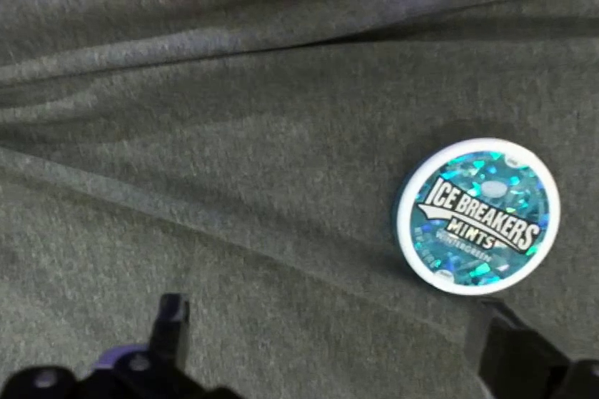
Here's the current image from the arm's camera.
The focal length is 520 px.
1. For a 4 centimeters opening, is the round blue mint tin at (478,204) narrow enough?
nope
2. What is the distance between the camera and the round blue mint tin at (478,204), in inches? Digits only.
10.6
